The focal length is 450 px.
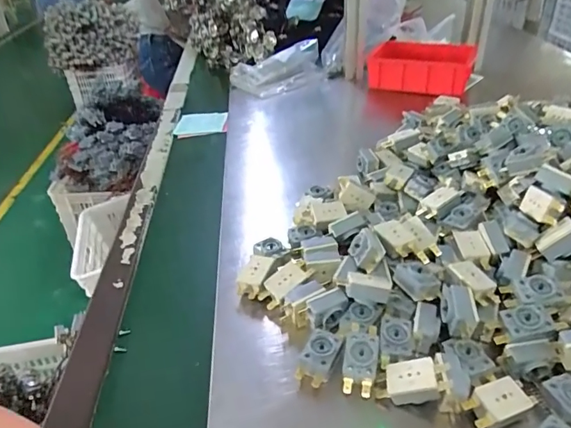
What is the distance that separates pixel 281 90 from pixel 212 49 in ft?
1.15

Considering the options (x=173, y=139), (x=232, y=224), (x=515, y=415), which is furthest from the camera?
(x=173, y=139)

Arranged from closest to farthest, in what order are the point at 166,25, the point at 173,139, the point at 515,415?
the point at 515,415 < the point at 173,139 < the point at 166,25

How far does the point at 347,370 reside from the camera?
369mm

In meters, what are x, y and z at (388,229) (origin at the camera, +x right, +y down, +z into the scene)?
(0.105, 0.015, 0.462)

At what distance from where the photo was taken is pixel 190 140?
852 mm

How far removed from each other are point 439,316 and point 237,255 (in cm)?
22.6

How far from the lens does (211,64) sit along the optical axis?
1.27 metres

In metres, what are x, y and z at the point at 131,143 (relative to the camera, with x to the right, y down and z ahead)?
(-0.499, -0.229, 1.475)

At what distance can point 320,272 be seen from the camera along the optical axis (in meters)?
0.47

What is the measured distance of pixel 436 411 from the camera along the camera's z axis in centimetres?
35.8

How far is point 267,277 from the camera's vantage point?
0.45 m

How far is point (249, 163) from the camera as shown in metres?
0.68

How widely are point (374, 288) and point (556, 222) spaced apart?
0.19 metres

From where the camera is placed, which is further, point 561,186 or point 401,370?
point 561,186

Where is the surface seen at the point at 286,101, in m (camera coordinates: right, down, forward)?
(0.002, -0.241, 0.976)

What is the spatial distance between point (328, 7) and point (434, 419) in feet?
4.71

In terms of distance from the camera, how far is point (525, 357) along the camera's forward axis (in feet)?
1.20

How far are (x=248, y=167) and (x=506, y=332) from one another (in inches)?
16.16

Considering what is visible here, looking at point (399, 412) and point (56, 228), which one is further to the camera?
point (56, 228)

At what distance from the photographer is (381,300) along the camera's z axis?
41.5 cm

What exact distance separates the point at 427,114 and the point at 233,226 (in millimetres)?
428

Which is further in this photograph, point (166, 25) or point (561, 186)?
point (166, 25)
